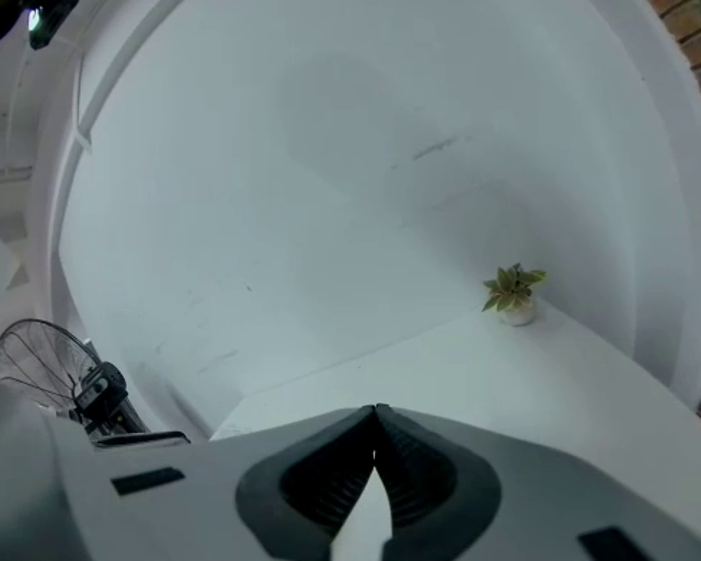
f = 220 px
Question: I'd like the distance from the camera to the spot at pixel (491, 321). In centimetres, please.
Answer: 30.7

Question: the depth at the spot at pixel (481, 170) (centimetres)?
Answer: 31.0

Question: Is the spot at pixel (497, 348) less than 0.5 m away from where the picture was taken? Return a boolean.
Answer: true

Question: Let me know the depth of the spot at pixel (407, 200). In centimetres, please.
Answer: 35.5

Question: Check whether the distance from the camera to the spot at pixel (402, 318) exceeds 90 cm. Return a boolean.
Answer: false

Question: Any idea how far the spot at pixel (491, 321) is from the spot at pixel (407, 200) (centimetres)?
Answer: 25.1

